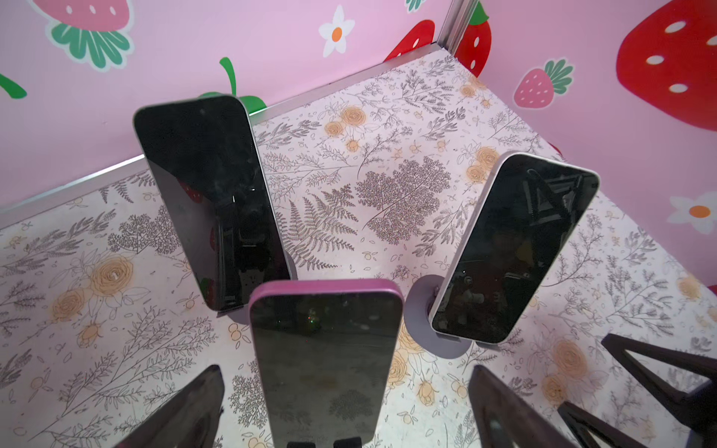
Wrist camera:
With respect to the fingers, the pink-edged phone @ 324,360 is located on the left.
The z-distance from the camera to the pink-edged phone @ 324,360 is 13 centimeters.
